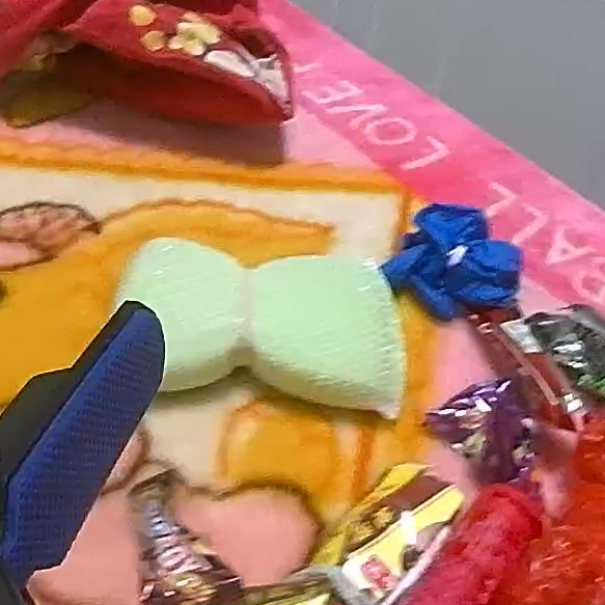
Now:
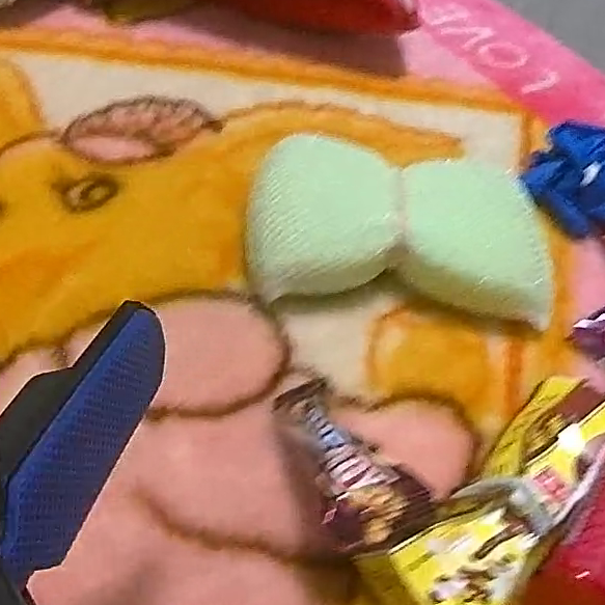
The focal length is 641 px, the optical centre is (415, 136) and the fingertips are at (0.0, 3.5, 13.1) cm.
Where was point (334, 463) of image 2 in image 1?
[159, 550]
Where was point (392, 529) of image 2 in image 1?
out of view
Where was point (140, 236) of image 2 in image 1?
[22, 337]
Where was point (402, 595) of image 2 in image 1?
out of view
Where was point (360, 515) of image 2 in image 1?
[172, 598]
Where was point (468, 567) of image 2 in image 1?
out of view
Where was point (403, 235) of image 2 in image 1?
[244, 336]
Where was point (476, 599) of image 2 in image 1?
out of view
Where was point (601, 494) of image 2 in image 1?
[425, 583]
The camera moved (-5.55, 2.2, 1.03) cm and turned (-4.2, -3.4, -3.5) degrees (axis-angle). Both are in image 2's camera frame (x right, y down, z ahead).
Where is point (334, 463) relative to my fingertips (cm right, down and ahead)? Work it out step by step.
Match in image 1: (159, 550)
Lens distortion: too large to triangulate
Depth ≈ 16.2 cm
Right of the camera ≈ -2.3 cm
Down from the camera ≈ 9.2 cm
From the fingertips = (right, down, depth) − fingertips = (-2.3, 9.2, 16.2) − (0.0, 3.5, 13.1) = (-2.3, 5.7, 3.1) cm
Between the fingers? no
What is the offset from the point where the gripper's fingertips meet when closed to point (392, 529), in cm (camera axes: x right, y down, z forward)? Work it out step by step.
Match in image 1: out of view, so can't triangulate
Depth ≈ 14.4 cm
Right of the camera ≈ -0.6 cm
Down from the camera ≈ 10.3 cm
From the fingertips = (right, down, depth) − fingertips = (-0.6, 10.3, 14.4) − (0.0, 3.5, 13.1) = (-0.6, 6.8, 1.3) cm
Between the fingers? no
